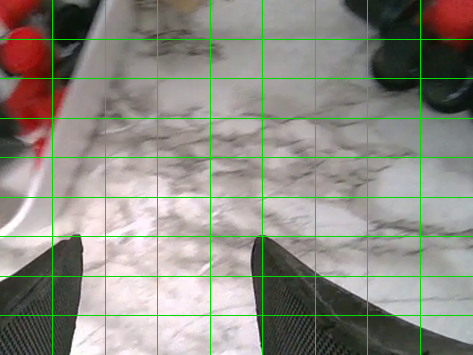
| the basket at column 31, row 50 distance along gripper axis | 23.5 centimeters |
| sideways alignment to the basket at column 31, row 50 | Left: 10.3 centimeters |
